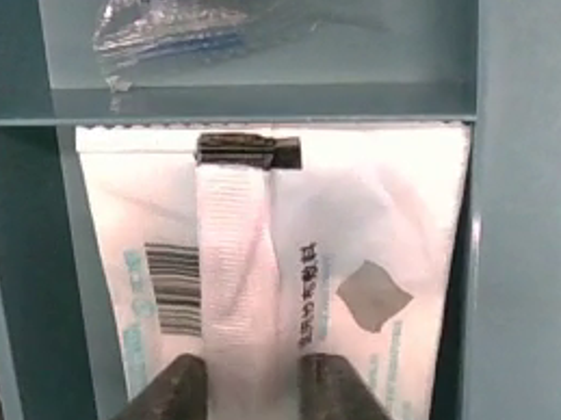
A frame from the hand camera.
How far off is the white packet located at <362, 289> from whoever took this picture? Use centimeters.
Depth: 14 cm.
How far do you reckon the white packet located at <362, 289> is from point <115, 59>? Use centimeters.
It's about 6 cm.
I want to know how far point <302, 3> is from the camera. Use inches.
Depth: 6 in.
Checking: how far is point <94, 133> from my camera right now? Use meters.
Approximately 0.14 m.
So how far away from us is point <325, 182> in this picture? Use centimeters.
Roughly 14 cm from the viewpoint.
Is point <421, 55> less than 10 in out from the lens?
yep
